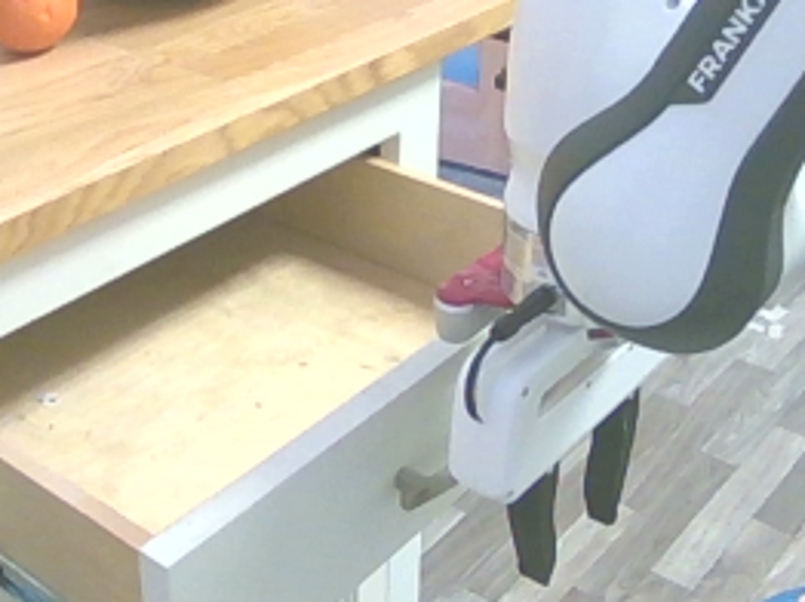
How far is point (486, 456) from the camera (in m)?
0.579
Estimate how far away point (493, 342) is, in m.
0.565
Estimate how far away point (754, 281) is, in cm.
43.2
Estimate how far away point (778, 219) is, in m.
0.421
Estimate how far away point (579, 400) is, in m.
0.620
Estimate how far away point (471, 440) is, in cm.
58.3
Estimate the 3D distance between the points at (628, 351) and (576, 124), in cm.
16.1
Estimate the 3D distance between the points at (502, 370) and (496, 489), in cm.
6.1
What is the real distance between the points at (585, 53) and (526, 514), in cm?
25.6
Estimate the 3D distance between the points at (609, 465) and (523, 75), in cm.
26.6
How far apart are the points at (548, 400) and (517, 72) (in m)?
0.164
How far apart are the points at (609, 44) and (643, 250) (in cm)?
12.6
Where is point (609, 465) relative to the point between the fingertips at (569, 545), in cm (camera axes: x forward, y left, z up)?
0.0, -2.3, 4.7
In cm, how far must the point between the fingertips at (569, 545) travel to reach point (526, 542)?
5.6
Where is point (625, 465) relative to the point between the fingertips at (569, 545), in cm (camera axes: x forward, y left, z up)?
0.2, -3.3, 4.6
